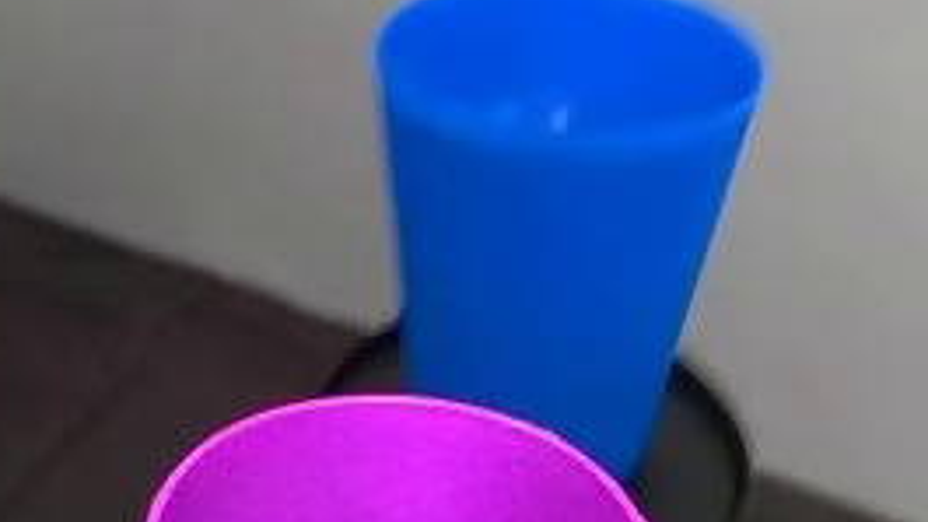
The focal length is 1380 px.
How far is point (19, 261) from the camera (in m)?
0.474
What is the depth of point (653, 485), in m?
0.255
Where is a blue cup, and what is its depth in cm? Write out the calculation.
Position in the image: (548, 183)
Endpoints: (390, 153), (704, 253)
Apparent span = √((704 − 390)² + (253 − 153)²) = 330 px
Physical span ≈ 5.2 cm
Distance = focal length × physical span / apparent span = 1380 × 5.2 / 330 = 21.7 cm
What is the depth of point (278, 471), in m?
0.155
